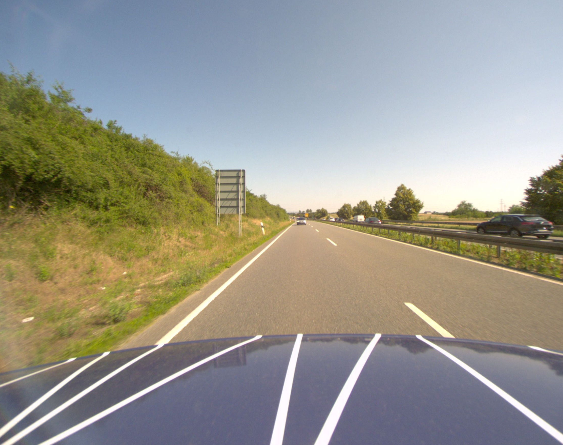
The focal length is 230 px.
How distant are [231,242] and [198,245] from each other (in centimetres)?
301

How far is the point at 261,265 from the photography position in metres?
8.20

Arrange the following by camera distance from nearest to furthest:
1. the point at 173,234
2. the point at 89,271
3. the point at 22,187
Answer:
1. the point at 89,271
2. the point at 22,187
3. the point at 173,234

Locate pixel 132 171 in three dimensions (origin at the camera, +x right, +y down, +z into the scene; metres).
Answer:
(-6.47, -2.25, 10.74)

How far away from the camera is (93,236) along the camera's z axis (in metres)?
8.06

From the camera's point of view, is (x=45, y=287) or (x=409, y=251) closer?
(x=45, y=287)

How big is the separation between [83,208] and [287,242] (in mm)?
10083

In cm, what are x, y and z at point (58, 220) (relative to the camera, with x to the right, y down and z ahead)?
(-675, -8, 767)

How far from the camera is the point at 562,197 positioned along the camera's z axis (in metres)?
16.7

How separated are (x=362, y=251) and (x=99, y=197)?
1048 centimetres

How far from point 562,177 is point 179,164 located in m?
29.9

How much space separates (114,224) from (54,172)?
8.53 feet

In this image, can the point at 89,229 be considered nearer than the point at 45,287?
No

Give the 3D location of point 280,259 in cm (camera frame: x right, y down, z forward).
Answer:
(2, 146, 926)

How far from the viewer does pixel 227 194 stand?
19.4 m

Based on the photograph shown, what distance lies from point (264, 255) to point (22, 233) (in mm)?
7086

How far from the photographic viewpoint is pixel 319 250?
11242 millimetres

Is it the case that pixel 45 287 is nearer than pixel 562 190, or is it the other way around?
pixel 45 287

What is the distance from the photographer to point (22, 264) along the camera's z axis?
5745 mm

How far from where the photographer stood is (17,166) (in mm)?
5976

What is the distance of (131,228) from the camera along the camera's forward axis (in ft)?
33.6

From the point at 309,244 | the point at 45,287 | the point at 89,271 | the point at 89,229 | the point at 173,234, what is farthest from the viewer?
the point at 309,244

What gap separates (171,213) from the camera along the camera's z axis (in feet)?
43.8
